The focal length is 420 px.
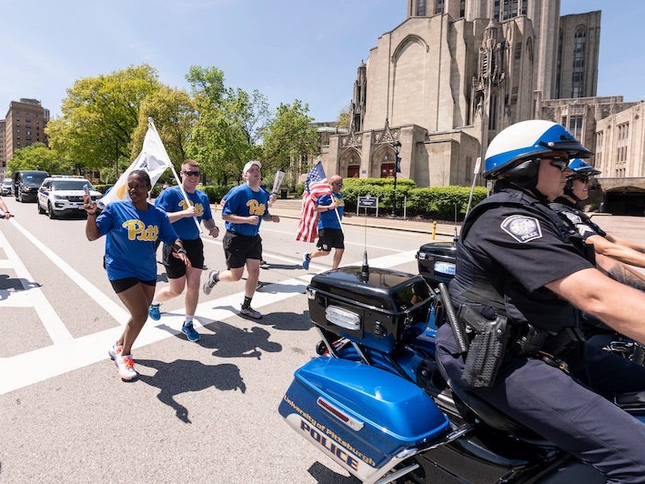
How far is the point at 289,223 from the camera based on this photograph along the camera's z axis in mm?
20065

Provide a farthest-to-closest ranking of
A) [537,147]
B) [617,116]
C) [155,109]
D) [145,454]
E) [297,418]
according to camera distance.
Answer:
[617,116]
[155,109]
[145,454]
[297,418]
[537,147]

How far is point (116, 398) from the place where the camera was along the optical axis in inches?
136

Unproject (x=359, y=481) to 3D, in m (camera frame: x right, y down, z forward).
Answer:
(0.23, 1.49, 2.58)

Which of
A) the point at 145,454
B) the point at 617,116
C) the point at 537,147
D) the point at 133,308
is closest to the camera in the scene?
the point at 537,147

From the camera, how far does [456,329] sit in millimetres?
1767

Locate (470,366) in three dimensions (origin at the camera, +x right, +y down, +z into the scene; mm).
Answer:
(597, 499, 1659)

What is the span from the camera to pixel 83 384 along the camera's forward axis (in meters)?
3.69

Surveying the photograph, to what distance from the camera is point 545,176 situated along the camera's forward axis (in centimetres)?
176

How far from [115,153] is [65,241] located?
41397mm

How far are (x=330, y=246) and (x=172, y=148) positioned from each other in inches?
1489

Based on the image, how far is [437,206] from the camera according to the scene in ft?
77.1

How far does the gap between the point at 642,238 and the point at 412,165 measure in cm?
2308

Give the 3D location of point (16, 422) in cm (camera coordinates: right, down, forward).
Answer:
(-224, 133, 309)

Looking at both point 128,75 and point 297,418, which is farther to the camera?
point 128,75

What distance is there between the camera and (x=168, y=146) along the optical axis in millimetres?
41453

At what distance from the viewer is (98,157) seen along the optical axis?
48499 mm

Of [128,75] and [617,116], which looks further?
[617,116]

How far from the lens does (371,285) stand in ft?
8.49

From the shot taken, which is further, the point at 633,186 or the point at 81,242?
the point at 633,186

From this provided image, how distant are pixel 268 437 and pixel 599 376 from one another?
213 cm

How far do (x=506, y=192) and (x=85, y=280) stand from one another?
25.7ft

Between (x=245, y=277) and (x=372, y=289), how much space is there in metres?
5.91
